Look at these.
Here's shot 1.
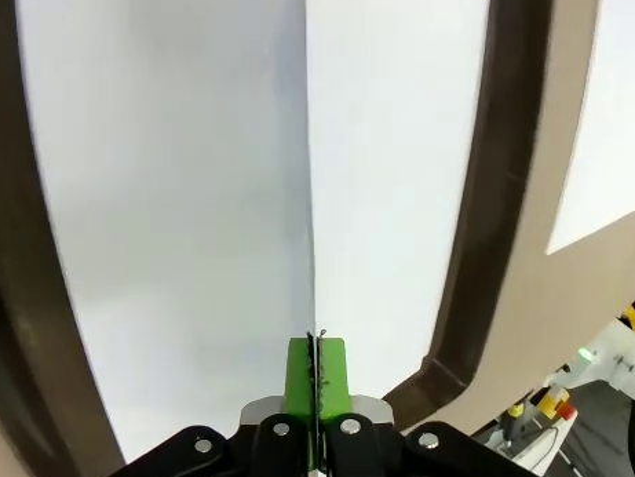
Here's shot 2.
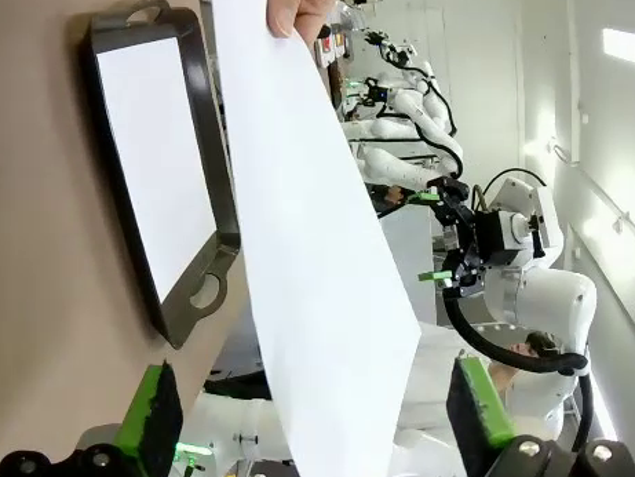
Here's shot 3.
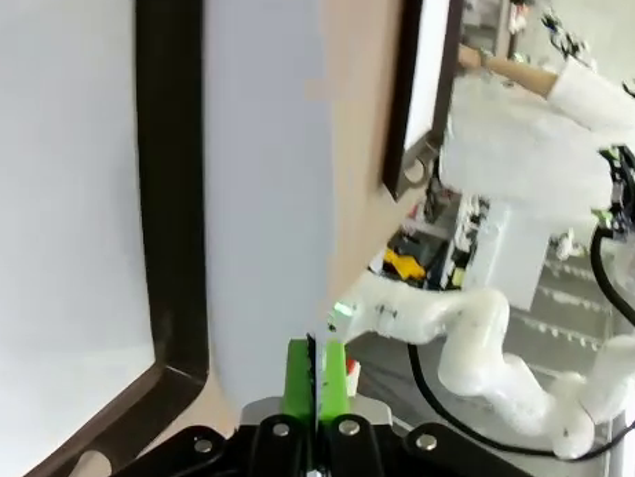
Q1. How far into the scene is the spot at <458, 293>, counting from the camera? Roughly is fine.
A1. 102 centimetres

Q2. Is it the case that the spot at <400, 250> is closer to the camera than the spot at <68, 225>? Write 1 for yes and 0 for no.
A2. 0

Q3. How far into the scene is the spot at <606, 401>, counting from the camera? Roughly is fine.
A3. 91 centimetres

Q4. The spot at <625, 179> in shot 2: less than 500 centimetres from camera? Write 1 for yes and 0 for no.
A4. 1

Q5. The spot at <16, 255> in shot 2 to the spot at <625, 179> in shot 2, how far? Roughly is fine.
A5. 353 centimetres

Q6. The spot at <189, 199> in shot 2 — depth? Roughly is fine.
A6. 67 centimetres

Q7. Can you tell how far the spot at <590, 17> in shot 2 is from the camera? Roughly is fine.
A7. 311 centimetres

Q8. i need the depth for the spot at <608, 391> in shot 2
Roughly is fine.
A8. 315 centimetres

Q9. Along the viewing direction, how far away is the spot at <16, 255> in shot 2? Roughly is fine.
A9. 35 centimetres

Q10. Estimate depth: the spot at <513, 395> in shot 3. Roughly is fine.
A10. 96 centimetres

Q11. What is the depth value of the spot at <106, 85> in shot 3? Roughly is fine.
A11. 22 centimetres

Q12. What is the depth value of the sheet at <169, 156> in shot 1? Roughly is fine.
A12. 17 centimetres

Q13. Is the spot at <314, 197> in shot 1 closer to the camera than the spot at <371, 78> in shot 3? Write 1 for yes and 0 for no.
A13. 1

